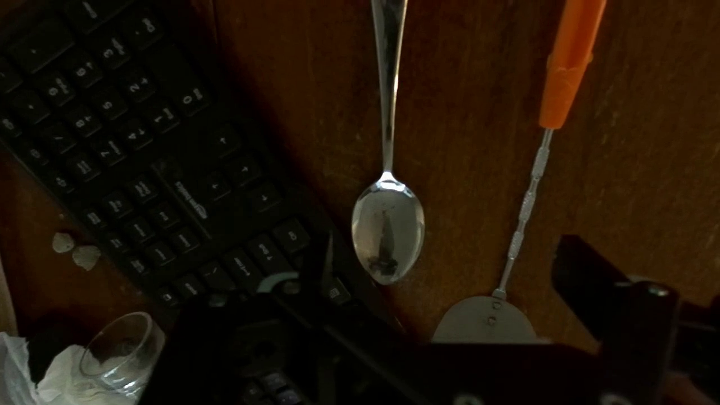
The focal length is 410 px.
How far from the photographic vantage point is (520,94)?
0.220 meters

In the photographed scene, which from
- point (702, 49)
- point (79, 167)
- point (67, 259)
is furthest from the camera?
point (67, 259)

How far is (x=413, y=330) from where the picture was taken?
29.8cm

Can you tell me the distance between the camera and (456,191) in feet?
0.812

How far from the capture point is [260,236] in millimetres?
250

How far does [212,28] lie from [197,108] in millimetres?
43

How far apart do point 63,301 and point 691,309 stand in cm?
37.3

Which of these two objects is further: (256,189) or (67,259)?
(67,259)

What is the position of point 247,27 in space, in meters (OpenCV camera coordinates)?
(-0.060, -0.092, 0.215)

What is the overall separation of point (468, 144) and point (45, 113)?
0.752 ft

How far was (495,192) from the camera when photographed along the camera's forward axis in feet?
0.806

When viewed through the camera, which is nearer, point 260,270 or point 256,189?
point 256,189

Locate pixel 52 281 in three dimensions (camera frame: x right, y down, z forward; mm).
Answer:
(-226, 56, 301)

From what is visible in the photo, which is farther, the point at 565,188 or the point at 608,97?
the point at 565,188

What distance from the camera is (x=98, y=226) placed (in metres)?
0.248

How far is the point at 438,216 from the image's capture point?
0.256m

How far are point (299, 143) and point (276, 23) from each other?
65 millimetres

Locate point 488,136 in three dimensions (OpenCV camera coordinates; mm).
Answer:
(70, -38, 231)

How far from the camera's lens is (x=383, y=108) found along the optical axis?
0.226m

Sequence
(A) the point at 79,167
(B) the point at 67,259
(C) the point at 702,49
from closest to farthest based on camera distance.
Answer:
(C) the point at 702,49
(A) the point at 79,167
(B) the point at 67,259

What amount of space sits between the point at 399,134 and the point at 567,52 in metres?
0.091

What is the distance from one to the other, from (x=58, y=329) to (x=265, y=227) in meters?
0.197

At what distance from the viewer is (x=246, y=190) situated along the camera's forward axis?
23.8 cm
